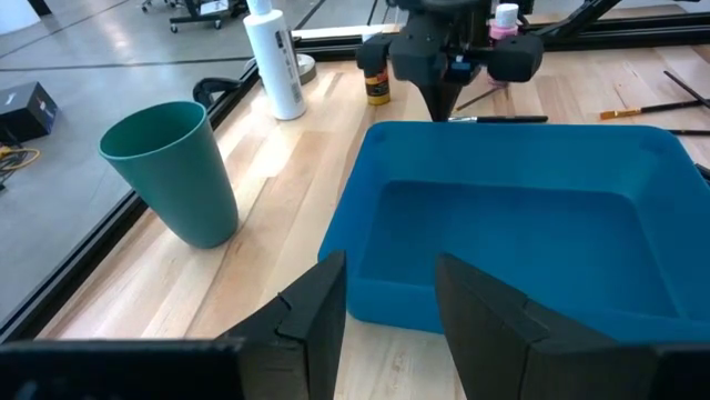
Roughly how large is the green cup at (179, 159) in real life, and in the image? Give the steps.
True span ≈ 13.1 cm
Endpoints: (136, 113), (237, 221)
Span in the image = √((237 - 136)² + (221 - 113)²) = 148 px
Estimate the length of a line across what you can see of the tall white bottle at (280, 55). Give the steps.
True span ≈ 4.9 cm
Endpoints: (257, 63), (293, 52)
Span in the image = √((293 - 257)² + (63 - 52)²) = 38 px
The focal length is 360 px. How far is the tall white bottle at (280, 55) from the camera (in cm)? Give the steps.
Distance = focal length · true span / span in the image = 360 · 4.9 / 38 = 46.4 cm
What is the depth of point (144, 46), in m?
3.541
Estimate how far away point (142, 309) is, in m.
0.312
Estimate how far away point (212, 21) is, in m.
3.819
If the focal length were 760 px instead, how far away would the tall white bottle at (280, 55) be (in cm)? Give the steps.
Distance = focal length · true span / span in the image = 760 · 4.9 / 38 = 98.0 cm
